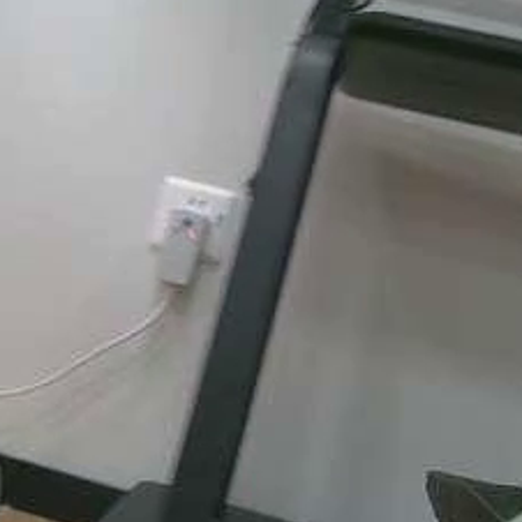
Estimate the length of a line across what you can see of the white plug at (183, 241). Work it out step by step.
Actual size ≈ 9.0 cm
Edges: (175, 285), (190, 208)
Size in the image = √((190 - 175)² + (285 - 208)²) = 78 px
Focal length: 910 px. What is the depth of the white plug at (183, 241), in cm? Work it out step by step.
Distance from the camera = focal length · actual size / size in the image = 910 · 9.0 / 78 = 105.0 cm
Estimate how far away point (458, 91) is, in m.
0.847
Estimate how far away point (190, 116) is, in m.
1.062
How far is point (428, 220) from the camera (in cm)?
102.8
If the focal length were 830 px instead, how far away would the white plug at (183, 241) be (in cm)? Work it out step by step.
Distance from the camera = focal length · actual size / size in the image = 830 · 9.0 / 78 = 95.8 cm
